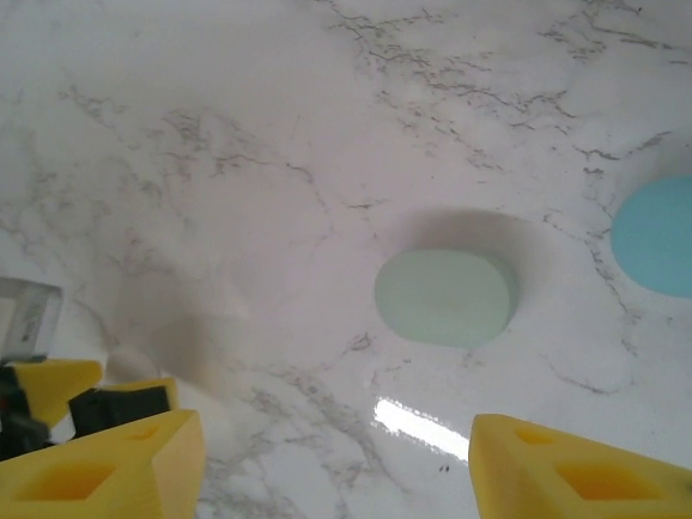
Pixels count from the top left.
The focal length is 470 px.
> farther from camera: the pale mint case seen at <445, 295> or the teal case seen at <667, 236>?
The pale mint case, I'd say.
